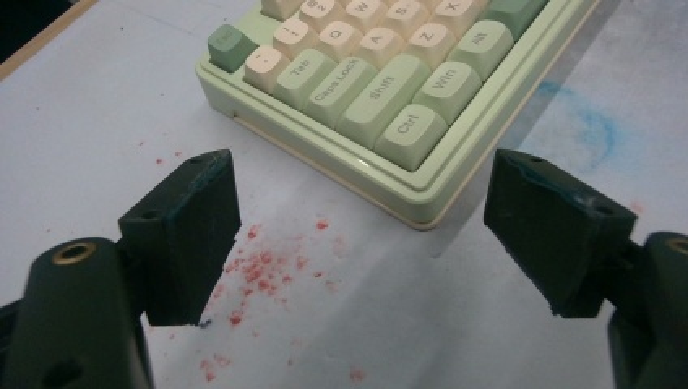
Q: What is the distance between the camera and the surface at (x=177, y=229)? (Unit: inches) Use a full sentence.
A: In this image, the depth of the surface at (x=177, y=229) is roughly 3 in.
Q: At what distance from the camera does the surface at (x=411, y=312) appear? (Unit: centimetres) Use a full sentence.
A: In camera coordinates, the surface at (x=411, y=312) has a depth of 12 cm.
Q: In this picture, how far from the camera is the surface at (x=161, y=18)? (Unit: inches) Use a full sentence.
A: The surface at (x=161, y=18) lies at roughly 11 in from the camera.
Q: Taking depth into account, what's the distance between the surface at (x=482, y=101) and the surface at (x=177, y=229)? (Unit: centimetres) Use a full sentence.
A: From the surface at (x=482, y=101) to the surface at (x=177, y=229) it is 11 cm.
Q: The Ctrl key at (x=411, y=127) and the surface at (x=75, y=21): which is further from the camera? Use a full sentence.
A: Given the Ctrl key at (x=411, y=127) and the surface at (x=75, y=21), the farther one from the lens is the surface at (x=75, y=21).
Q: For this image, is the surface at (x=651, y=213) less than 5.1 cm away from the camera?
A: No
